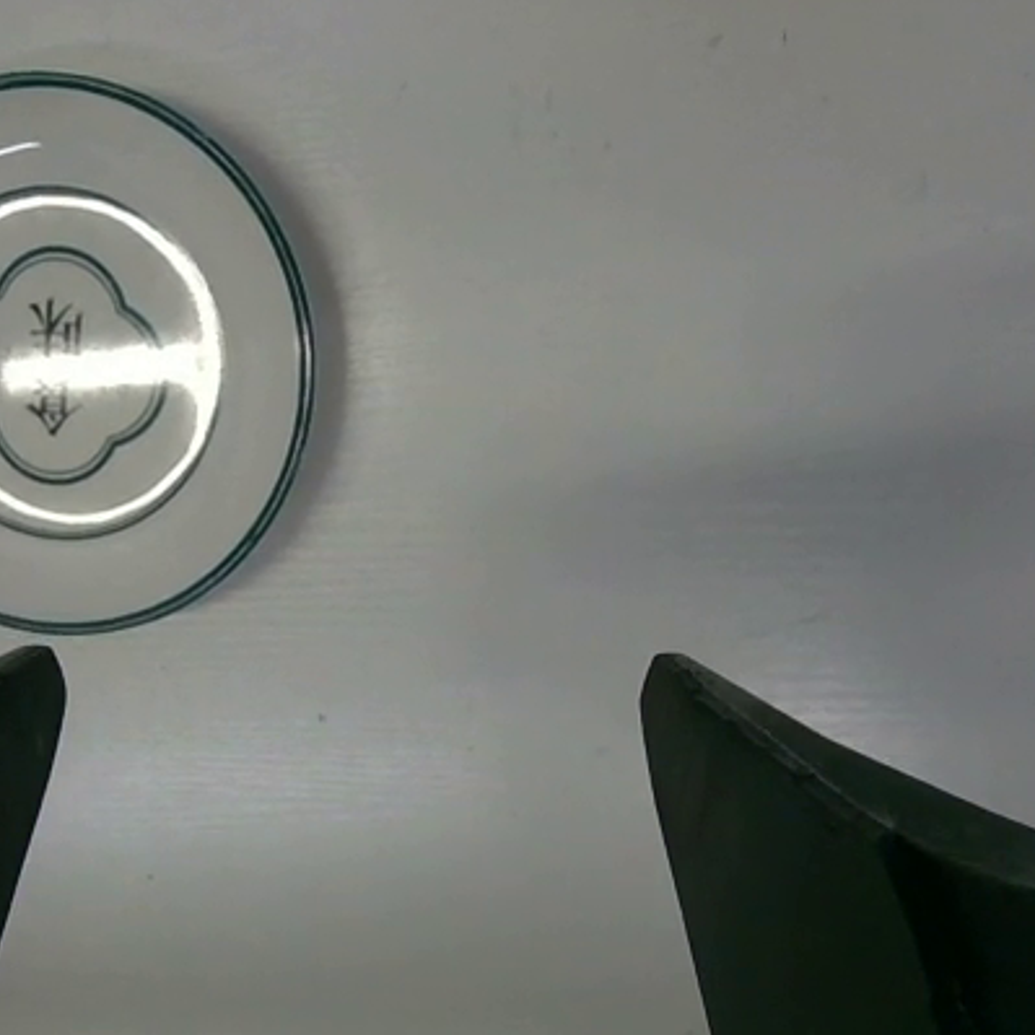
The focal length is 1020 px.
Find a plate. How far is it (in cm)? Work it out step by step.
Location: (55, 317)
Opposite edges: (55, 73), (55, 631)
Span in the image = 631 − 73 = 558 px
Physical span ≈ 18.8 cm
Distance from the camera = focal length × physical span ÷ span in the image = 1020 × 18.8 ÷ 558 = 34.4 cm
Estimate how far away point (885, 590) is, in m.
0.323
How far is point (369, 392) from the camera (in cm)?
33.7
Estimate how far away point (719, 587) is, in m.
0.331
